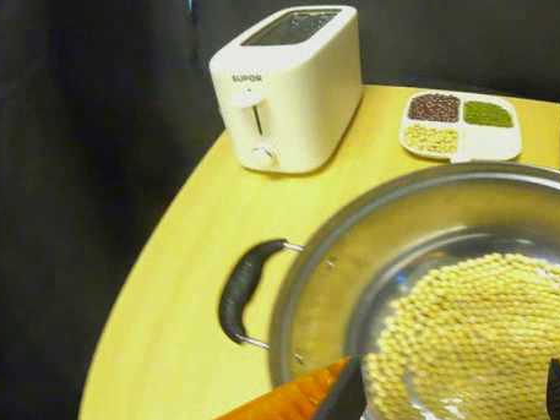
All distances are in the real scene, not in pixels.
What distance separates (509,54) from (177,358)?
0.570 meters

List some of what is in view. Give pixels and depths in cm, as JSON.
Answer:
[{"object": "pot", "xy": [494, 330], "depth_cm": 23.0}]

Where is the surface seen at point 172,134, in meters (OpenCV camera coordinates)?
(-0.207, -0.147, 0.692)

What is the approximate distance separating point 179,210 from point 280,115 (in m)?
0.170

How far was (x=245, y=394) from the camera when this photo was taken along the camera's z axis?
0.953 ft

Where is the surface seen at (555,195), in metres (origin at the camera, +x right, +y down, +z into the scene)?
(0.188, -0.012, 0.222)

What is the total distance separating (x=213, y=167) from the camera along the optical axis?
494 millimetres

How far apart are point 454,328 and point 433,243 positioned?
0.245ft

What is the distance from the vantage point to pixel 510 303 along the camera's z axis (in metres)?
0.239

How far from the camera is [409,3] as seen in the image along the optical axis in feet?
1.443

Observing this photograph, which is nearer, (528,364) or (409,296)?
(528,364)

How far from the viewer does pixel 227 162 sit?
19.56 inches

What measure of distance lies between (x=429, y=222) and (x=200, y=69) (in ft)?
1.760

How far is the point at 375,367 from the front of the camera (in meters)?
0.238

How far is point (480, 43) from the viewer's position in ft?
1.440

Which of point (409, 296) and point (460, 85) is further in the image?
point (460, 85)

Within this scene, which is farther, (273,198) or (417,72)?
(417,72)

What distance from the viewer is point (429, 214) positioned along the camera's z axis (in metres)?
0.260
